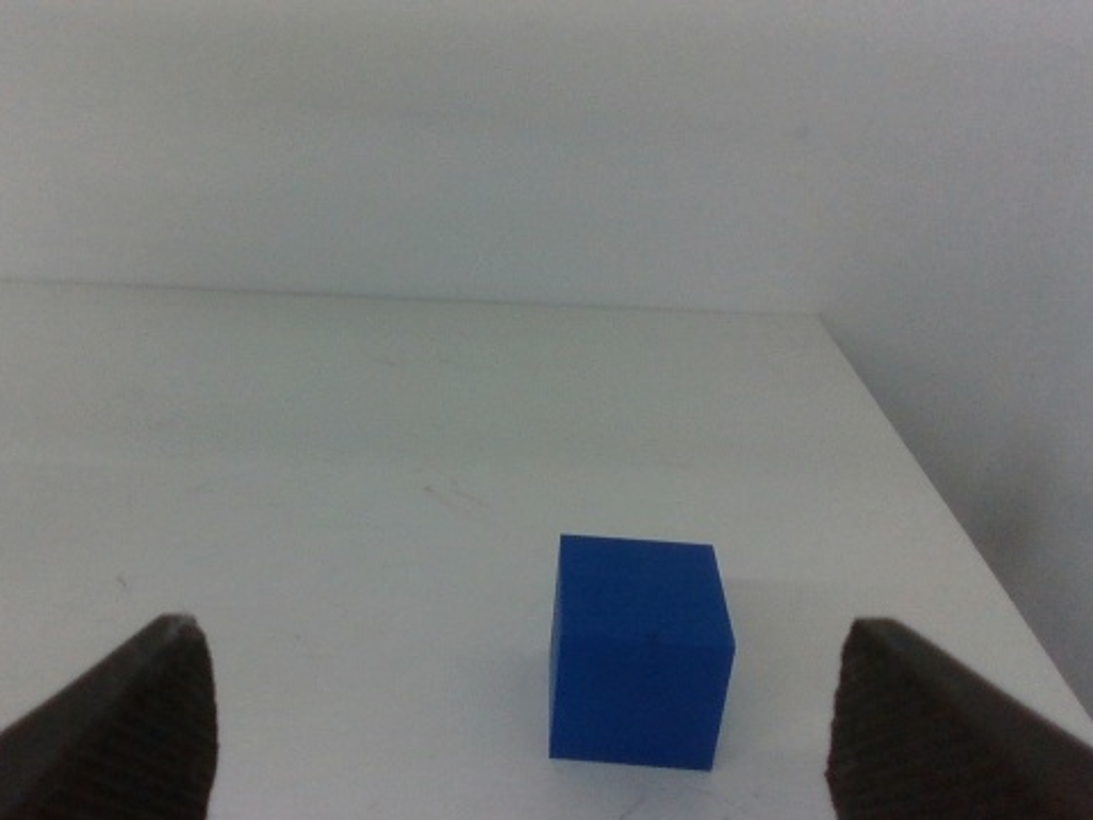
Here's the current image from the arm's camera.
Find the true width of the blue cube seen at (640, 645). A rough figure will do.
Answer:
2 inches
